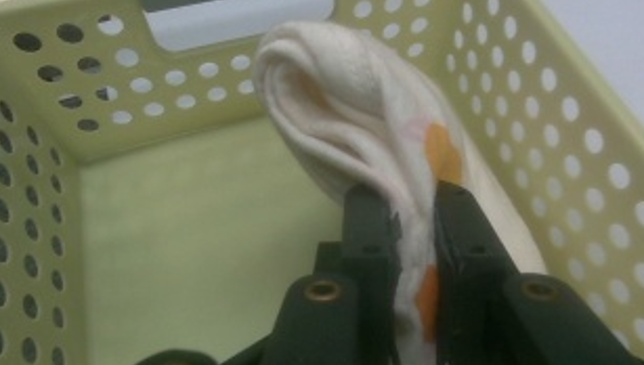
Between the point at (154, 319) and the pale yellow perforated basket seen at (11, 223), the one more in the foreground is the pale yellow perforated basket seen at (11, 223).
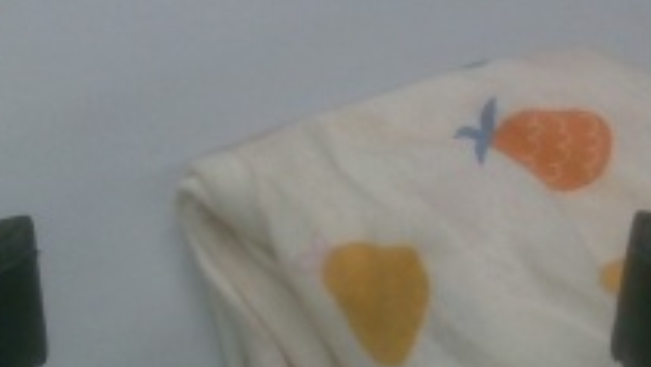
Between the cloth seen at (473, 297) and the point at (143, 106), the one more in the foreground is the cloth seen at (473, 297).
